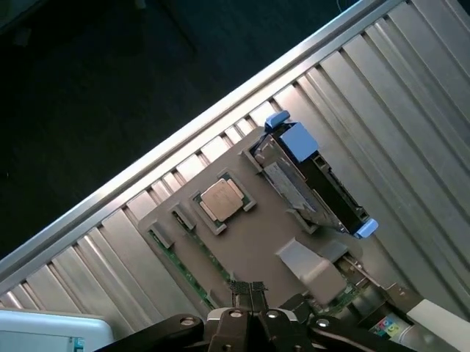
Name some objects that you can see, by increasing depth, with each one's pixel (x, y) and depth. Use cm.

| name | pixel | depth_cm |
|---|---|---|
| green ram module | [170, 254] | 34.8 |
| green ram module | [226, 276] | 35.4 |
| cpu processor | [222, 200] | 35.7 |

